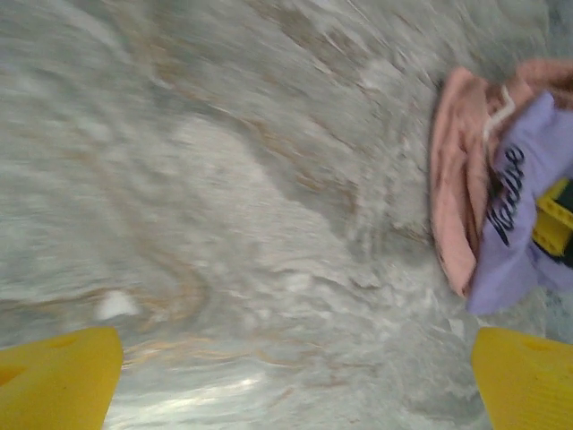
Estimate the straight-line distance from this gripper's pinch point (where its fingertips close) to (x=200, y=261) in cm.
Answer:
16.1

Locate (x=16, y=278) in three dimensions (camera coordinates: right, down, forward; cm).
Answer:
(-14.8, 3.4, 18.7)

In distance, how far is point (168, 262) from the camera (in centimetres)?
23.0

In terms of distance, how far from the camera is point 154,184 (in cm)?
22.4

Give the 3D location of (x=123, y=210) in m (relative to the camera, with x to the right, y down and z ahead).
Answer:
(-0.103, -0.003, 0.214)

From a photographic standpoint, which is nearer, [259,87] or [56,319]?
[56,319]

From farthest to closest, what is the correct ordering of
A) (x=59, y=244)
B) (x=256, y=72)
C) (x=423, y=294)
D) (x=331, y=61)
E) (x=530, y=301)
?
(x=530, y=301) > (x=423, y=294) > (x=331, y=61) > (x=256, y=72) > (x=59, y=244)

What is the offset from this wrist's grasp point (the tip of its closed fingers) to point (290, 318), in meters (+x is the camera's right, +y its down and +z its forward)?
(-0.002, 0.047, 0.189)

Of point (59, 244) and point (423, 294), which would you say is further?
point (423, 294)

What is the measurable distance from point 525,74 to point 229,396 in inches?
17.23

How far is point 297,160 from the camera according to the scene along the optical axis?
28.1cm

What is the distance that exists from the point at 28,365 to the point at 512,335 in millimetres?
107

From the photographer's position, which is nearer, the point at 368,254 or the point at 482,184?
the point at 368,254

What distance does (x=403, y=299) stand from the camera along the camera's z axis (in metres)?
0.353

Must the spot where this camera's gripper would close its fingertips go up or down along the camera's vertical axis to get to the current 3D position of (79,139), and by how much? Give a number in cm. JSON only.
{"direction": "up", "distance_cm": 7.9}

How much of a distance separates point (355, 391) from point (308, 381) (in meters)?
0.059

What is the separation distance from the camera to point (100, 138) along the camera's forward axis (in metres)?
0.207

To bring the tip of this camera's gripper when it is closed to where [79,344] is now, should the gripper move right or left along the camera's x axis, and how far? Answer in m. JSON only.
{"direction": "left", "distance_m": 0.049}

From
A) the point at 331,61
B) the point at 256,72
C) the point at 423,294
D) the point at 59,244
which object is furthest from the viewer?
the point at 423,294

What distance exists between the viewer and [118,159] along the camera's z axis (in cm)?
21.2

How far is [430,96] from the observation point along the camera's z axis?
36.7 cm

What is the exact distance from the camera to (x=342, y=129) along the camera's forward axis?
305mm

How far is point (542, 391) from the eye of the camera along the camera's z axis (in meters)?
0.068

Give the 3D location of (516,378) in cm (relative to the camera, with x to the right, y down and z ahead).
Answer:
(4.9, 3.6, 7.6)

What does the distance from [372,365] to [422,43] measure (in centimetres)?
32.6
